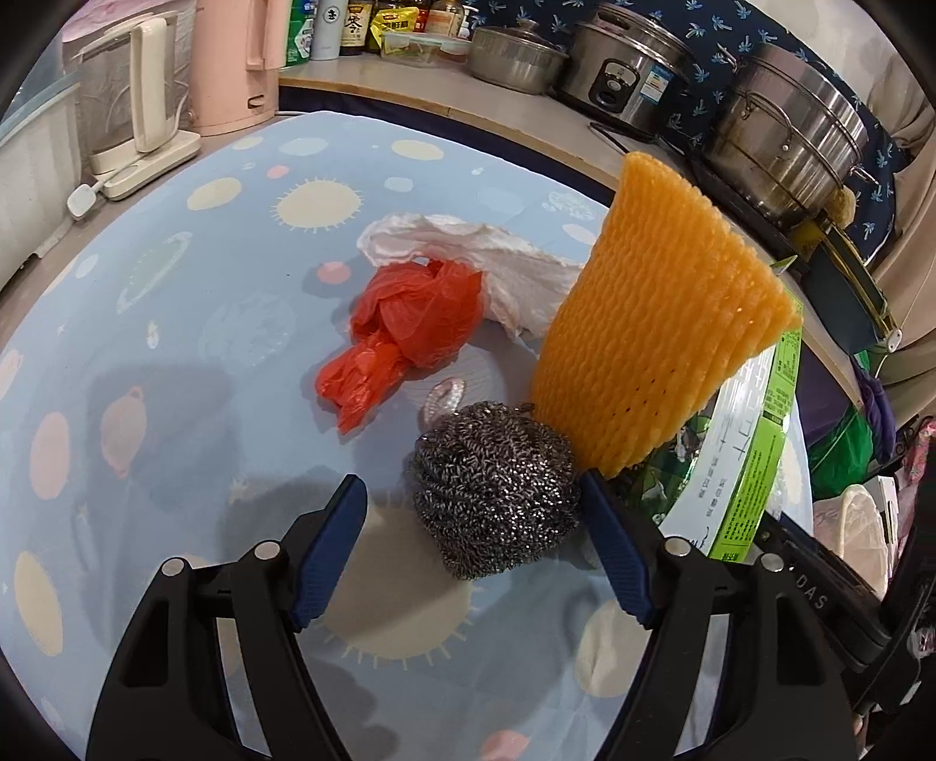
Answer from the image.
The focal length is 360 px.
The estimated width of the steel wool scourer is 5.3 cm.
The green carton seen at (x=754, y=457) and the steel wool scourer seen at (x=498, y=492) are 11.1 cm apart.
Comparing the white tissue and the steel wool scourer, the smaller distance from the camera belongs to the steel wool scourer.
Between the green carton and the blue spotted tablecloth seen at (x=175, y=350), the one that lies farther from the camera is the blue spotted tablecloth.
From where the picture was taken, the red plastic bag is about 13.9 cm away.
